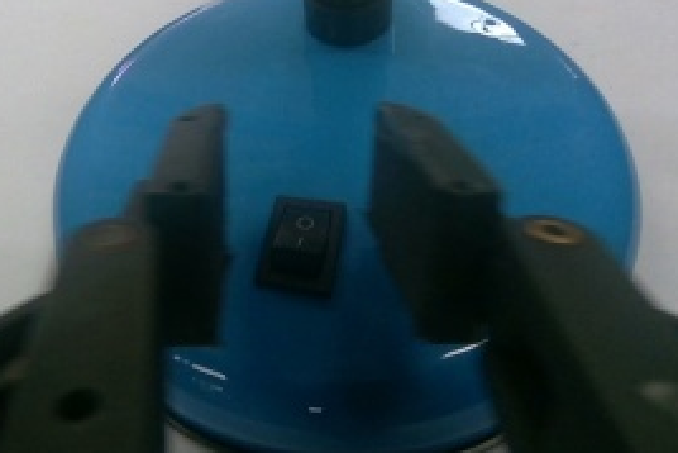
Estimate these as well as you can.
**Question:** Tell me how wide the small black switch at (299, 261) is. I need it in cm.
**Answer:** 1.4 centimetres.

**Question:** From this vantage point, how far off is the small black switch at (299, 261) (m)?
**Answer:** 0.109 metres.

